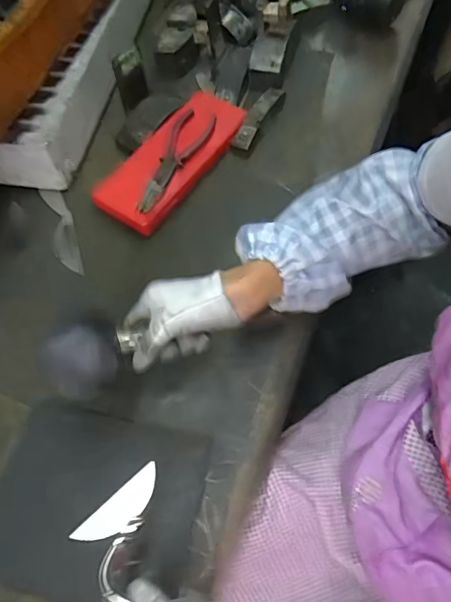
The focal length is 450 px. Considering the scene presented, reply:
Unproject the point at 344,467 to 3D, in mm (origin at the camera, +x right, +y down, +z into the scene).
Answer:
(120, 170, 453)

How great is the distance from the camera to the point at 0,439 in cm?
48.8

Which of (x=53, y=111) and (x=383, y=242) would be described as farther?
(x=53, y=111)

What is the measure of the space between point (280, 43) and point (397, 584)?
30.29 inches

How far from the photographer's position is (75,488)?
0.453 m

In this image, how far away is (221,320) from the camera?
419 mm

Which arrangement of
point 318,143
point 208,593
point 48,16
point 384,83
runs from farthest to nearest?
point 384,83
point 318,143
point 48,16
point 208,593

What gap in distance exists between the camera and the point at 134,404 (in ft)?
1.656

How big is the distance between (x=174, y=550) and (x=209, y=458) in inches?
3.71

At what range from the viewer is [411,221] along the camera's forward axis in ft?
1.519

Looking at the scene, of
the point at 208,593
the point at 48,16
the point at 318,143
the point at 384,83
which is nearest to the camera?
the point at 208,593

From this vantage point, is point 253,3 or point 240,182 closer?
point 240,182

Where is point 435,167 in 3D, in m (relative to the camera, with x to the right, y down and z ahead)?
(0.175, -0.110, 0.387)

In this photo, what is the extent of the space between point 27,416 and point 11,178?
364mm

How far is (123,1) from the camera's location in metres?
0.787

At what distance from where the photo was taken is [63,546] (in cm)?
42.3

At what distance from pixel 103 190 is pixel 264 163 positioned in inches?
9.53

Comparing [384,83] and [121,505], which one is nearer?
[121,505]

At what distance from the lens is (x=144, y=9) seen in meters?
0.871

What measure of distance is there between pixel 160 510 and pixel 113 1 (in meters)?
0.779

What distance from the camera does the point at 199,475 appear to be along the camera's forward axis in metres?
0.467

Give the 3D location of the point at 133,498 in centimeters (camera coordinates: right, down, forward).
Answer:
(-9.3, 20.1, 44.8)

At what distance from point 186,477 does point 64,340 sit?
0.651ft
